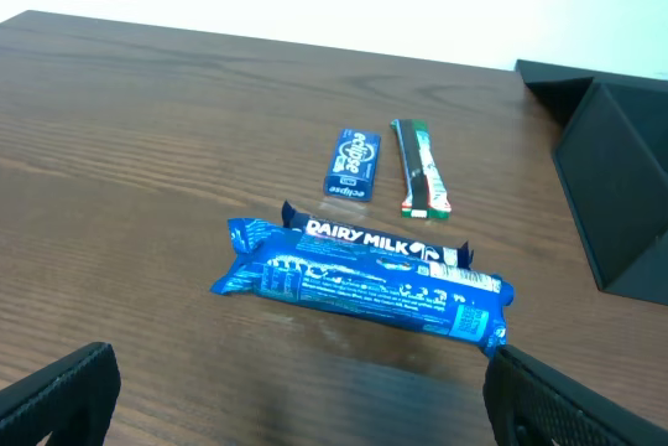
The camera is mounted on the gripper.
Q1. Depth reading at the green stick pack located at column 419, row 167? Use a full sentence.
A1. From the viewpoint of this photo, the green stick pack located at column 419, row 167 is 0.347 m away.

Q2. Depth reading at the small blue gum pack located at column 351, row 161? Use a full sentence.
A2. From the viewpoint of this photo, the small blue gum pack located at column 351, row 161 is 0.345 m away.

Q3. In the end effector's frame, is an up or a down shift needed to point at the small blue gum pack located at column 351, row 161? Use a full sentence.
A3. In the gripper's frame, pointing straight at the small blue gum pack located at column 351, row 161 requires the gripper to move down.

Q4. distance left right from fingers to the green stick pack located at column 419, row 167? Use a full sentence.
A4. The lateral offset of the green stick pack located at column 419, row 167 from the gripper fingertips is 0.104 m to the right.

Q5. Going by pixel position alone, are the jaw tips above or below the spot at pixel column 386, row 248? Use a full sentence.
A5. In the 2D image, the jaw tips are below the spot at pixel column 386, row 248.

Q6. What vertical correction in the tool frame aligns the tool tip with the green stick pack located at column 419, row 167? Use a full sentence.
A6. The gripper's vertical error to the green stick pack located at column 419, row 167, expressed in its own frame, is 0.037 m down.

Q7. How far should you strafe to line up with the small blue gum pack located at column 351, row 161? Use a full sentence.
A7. For the fingers to line up with the small blue gum pack located at column 351, row 161, the hand should shift 0.045 m to the right.

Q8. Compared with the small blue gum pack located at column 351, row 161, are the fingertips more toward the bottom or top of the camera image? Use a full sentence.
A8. The fingertips are closer to the bottom edge than the small blue gum pack located at column 351, row 161.

